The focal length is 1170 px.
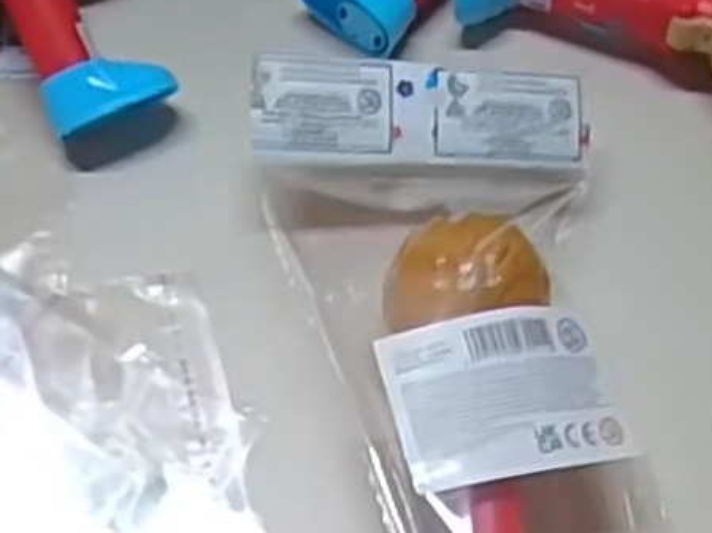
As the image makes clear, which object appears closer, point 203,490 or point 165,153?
point 203,490

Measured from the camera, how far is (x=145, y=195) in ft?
1.137

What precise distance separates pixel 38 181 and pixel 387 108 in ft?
0.347

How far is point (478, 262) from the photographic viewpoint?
0.291 metres

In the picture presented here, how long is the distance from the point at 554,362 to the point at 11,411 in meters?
0.139

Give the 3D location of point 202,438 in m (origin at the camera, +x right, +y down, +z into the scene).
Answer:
(-0.040, 0.045, 0.307)

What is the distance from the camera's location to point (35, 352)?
12.33 inches

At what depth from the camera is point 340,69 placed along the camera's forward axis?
0.325m

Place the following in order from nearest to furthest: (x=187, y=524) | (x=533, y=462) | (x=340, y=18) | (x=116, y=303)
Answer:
(x=533, y=462), (x=187, y=524), (x=116, y=303), (x=340, y=18)

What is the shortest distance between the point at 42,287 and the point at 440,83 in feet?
0.409

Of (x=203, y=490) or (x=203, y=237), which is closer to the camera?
(x=203, y=490)

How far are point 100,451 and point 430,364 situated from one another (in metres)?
0.091

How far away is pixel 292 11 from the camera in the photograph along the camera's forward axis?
1.263 feet

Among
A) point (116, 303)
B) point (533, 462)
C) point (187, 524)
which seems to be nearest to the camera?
point (533, 462)

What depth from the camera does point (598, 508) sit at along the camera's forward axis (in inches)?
11.97

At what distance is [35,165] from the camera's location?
349mm

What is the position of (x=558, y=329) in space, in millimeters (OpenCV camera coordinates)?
(50, 15, 288)

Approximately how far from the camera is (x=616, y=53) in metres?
0.382

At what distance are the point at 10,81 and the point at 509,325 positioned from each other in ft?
0.603

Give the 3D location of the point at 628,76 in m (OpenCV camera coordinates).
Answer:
(0.090, -0.063, 0.382)

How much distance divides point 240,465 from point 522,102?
0.129 meters

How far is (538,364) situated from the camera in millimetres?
280
